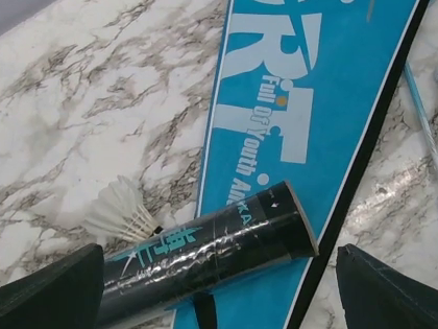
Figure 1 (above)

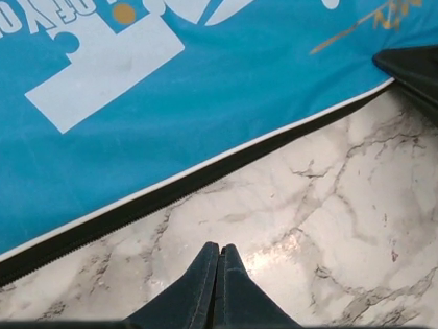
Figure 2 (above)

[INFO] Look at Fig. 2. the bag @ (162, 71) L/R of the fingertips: left
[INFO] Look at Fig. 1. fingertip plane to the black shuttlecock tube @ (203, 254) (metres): 0.094
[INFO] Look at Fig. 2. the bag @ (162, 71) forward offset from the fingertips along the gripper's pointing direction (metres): 0.115
